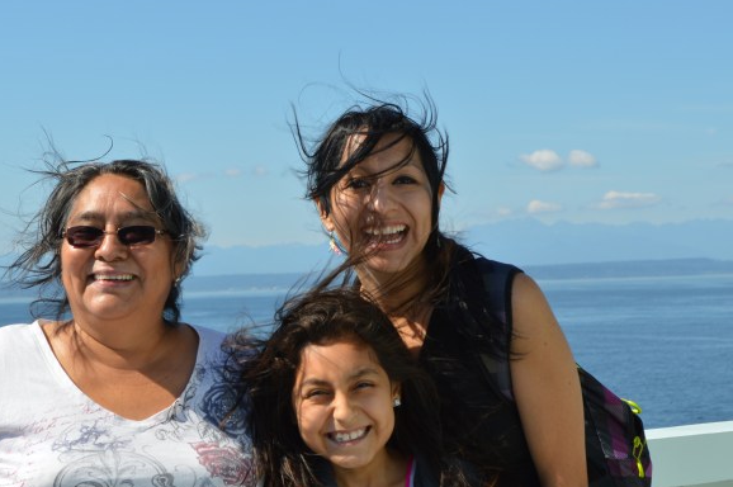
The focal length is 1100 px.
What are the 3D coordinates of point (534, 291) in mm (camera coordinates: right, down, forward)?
(394, 112, 2599)

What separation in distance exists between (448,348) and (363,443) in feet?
1.01

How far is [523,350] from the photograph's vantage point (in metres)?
2.54

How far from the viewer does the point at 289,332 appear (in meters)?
2.68

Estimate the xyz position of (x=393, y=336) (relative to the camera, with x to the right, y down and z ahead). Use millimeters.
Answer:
(66, 225, 2659)

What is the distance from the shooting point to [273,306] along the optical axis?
9.70ft

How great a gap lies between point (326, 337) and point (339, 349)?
5 centimetres

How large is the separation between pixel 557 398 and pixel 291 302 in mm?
696

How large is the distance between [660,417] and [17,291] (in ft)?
83.5

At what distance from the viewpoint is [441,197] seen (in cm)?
284

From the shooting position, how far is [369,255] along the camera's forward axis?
2662mm

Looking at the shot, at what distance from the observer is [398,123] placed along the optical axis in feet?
8.88

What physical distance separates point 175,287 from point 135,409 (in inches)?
16.1

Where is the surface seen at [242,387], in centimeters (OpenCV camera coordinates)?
(-30, 35, 269)

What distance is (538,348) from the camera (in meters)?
2.54

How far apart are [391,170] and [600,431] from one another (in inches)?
32.3

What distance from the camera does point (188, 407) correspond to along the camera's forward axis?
8.55 feet

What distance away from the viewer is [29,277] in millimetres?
2853
